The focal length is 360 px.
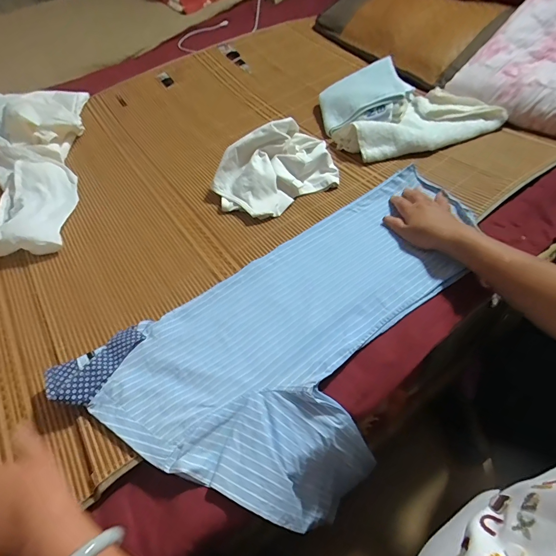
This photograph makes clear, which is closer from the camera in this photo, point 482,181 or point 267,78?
point 482,181

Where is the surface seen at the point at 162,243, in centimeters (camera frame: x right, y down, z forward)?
(-21.6, -6.6, 67.5)

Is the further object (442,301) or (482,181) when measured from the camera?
(482,181)

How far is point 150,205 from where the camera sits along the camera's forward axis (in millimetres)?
745

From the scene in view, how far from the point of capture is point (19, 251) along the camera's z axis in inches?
26.78

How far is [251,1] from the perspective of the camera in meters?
1.339

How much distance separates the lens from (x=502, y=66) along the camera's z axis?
0.781 m

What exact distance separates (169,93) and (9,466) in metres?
0.995

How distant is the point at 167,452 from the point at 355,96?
0.801 meters

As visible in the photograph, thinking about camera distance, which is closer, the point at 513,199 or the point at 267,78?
the point at 513,199

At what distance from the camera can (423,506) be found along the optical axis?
76.8 cm

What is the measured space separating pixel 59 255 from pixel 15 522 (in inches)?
18.53

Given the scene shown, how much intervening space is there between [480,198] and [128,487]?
69.9cm

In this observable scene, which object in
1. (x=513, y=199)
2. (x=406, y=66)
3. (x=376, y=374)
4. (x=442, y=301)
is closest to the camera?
(x=376, y=374)

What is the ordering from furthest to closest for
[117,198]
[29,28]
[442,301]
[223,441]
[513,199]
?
[29,28] > [117,198] > [513,199] > [442,301] > [223,441]

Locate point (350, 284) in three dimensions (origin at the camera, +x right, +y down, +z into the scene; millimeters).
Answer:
(114, 10, 564)

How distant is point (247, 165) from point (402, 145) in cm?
32.3

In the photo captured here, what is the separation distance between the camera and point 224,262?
0.627m

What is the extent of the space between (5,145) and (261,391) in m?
0.874

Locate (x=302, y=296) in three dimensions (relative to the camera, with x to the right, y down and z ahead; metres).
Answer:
(0.038, 0.029, 0.557)

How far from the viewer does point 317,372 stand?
1.533 ft

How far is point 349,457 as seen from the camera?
514 millimetres

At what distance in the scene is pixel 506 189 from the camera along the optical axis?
651 millimetres
